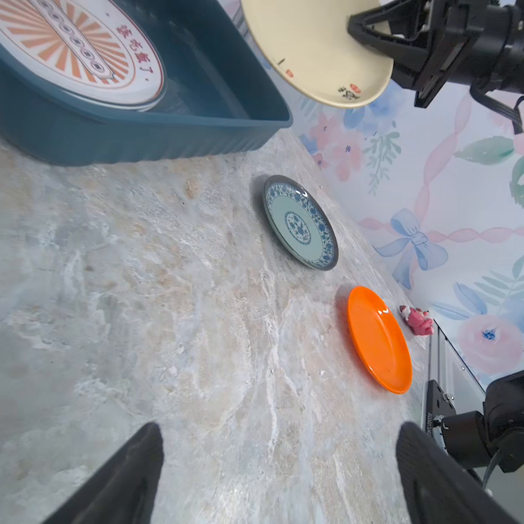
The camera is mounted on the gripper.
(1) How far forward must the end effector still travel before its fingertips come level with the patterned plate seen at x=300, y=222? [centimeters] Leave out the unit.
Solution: 35.6
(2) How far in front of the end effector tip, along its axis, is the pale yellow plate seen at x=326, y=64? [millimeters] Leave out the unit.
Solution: 254
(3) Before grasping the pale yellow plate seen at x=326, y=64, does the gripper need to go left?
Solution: no
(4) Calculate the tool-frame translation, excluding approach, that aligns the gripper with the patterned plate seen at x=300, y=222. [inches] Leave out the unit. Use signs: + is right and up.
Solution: +0.9, -2.2
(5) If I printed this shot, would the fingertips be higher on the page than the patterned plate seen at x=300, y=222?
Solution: no
